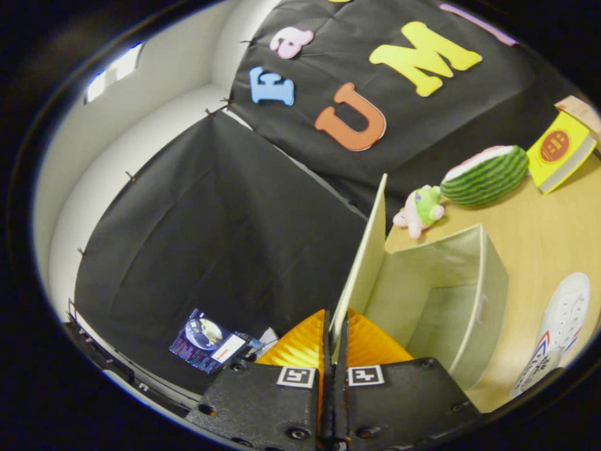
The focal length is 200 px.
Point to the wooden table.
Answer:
[554,232]

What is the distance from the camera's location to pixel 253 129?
107.5cm

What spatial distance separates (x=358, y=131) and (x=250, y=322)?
125.1cm

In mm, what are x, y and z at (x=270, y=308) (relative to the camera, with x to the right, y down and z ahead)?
(-186, 536, 1053)

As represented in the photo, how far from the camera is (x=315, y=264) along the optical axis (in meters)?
1.097

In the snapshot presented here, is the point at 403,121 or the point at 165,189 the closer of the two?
the point at 403,121

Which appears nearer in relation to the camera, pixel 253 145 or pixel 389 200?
pixel 389 200

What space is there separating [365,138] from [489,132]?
509 mm

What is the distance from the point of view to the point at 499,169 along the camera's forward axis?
281 millimetres

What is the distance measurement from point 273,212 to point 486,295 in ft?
3.333

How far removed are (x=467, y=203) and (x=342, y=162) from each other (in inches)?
24.26

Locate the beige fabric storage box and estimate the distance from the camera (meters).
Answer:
(460, 294), 0.286 meters

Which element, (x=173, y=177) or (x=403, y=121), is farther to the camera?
(x=173, y=177)

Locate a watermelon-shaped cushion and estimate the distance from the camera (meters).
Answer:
(485, 175), 0.318 meters

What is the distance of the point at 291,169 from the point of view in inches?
43.54

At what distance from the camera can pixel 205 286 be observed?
0.984m

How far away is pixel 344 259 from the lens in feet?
3.665

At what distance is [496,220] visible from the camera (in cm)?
32.3

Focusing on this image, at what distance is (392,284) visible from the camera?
324mm

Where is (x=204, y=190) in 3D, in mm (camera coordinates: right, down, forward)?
(-544, -222, 1019)

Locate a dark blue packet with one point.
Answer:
(206,341)

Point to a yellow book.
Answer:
[557,153]
